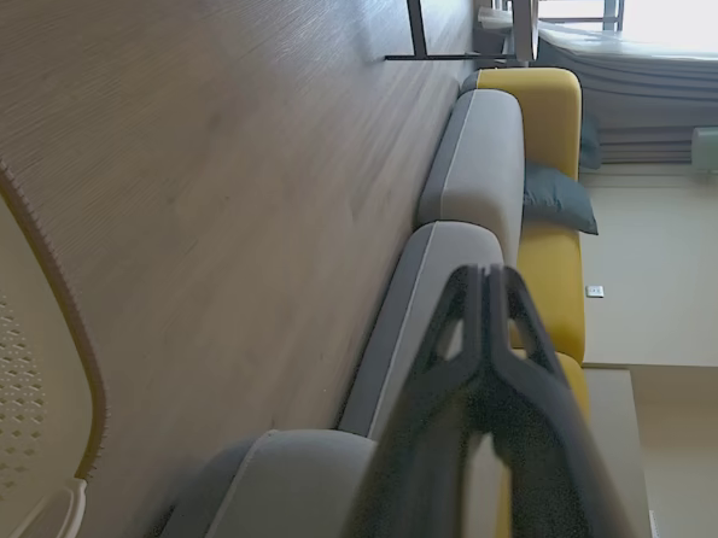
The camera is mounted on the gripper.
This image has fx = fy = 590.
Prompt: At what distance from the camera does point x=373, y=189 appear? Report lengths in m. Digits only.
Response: 1.687

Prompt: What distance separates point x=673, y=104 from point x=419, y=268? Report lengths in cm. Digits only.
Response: 265.0

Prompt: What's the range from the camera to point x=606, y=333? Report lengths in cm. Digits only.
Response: 259.6

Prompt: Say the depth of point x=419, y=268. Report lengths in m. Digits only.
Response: 1.769

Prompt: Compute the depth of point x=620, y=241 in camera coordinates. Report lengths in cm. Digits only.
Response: 310.0

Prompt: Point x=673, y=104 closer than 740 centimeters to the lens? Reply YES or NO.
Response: YES

